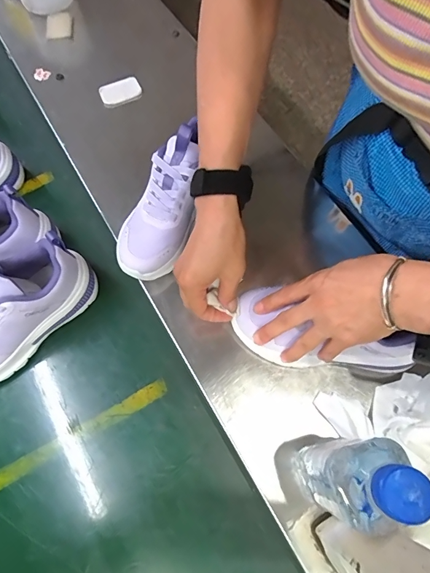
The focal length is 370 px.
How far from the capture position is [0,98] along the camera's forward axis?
600 mm

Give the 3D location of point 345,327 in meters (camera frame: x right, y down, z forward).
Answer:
(0.109, 0.035, 0.317)

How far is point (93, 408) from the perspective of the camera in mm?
410

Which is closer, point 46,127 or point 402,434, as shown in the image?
point 402,434

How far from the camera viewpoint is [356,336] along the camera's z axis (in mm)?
318

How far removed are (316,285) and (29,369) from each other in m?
0.338

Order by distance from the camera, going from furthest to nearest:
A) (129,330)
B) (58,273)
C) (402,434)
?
(129,330), (58,273), (402,434)

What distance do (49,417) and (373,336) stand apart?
1.154ft

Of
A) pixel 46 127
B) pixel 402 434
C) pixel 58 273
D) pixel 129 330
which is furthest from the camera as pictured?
pixel 46 127

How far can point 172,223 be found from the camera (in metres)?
0.409

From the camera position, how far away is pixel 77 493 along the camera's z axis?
1.239ft

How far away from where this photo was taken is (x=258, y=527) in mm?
365

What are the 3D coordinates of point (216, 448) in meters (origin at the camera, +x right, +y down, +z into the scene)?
(0.001, 0.177, 0.395)

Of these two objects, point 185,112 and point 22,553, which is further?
point 185,112

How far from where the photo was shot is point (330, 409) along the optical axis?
1.256 ft

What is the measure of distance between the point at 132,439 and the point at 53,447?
90 millimetres

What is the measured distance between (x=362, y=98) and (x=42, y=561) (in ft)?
1.913

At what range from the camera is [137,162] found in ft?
2.093

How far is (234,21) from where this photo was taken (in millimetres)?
301

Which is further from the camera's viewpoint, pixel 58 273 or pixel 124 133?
pixel 124 133

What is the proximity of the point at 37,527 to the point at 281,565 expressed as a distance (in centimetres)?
25.1

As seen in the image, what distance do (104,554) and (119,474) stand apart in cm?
7.4

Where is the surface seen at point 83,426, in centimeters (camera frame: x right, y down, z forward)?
(-14.8, 15.8, 40.2)
